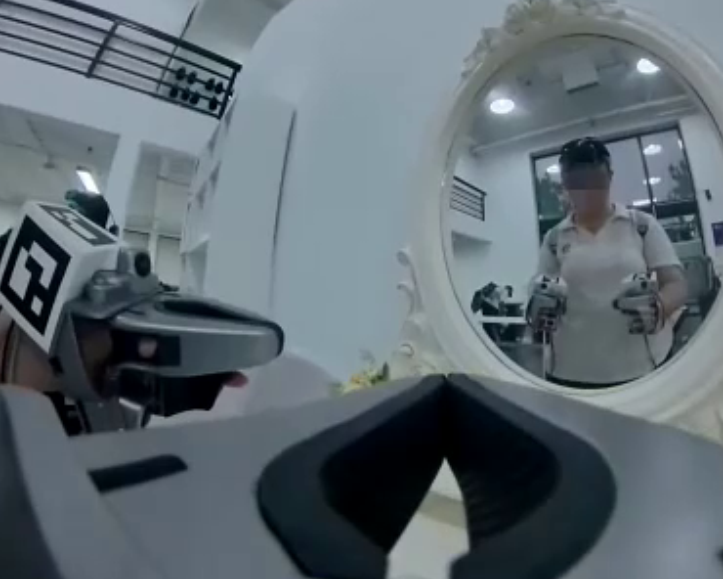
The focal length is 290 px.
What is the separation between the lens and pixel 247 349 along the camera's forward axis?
19.2 centimetres

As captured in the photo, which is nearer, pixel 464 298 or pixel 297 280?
pixel 464 298

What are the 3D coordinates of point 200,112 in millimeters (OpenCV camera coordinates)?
(-1699, -1643, 2577)

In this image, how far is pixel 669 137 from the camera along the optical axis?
217 mm

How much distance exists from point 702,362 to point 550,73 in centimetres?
48.1

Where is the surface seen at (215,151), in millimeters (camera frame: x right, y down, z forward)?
(-669, -571, 1210)

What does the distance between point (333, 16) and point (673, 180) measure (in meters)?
1.522

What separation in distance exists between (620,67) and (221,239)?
119.9 centimetres

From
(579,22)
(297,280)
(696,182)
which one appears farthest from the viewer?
(297,280)

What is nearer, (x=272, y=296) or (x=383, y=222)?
(x=383, y=222)

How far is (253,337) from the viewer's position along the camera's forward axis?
0.193 metres

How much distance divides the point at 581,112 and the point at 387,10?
0.789 m

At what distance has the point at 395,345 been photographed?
58.4 cm

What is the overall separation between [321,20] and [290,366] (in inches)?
62.77

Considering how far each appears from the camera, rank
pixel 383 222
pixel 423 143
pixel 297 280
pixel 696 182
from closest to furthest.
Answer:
pixel 696 182 < pixel 423 143 < pixel 383 222 < pixel 297 280

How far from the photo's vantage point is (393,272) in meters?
0.601

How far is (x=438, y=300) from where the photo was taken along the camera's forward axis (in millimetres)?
468

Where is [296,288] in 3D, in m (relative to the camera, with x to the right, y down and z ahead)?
(-0.208, -0.001, 0.970)

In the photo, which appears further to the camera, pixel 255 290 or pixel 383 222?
pixel 255 290

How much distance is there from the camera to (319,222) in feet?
2.887

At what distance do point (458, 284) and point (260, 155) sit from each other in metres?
0.983

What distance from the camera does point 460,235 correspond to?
0.495m

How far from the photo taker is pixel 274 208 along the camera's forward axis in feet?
3.784
